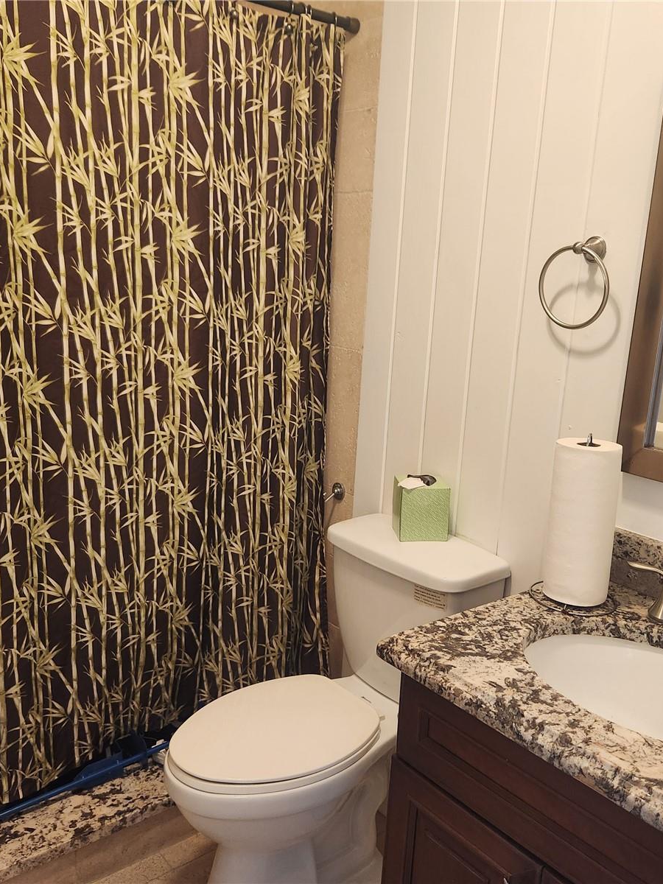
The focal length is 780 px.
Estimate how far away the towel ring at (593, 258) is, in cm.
149.5
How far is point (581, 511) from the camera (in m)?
1.34
